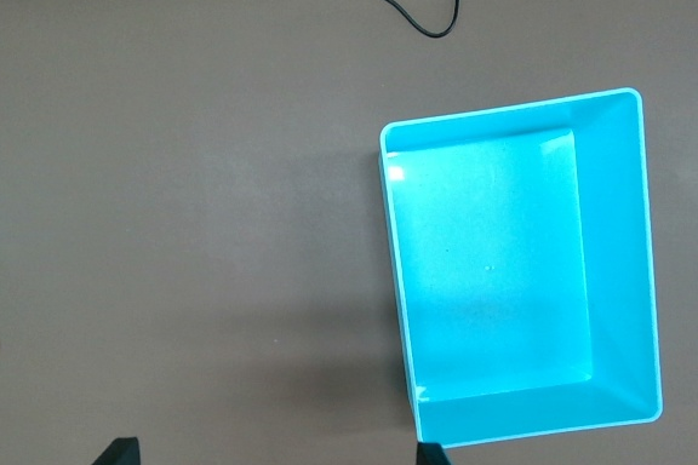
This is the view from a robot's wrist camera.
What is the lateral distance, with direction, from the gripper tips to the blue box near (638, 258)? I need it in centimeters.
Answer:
right 33.2
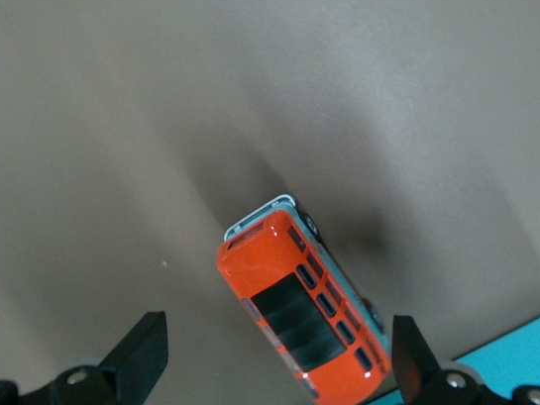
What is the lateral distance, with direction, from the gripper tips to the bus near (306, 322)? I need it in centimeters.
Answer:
right 1.0
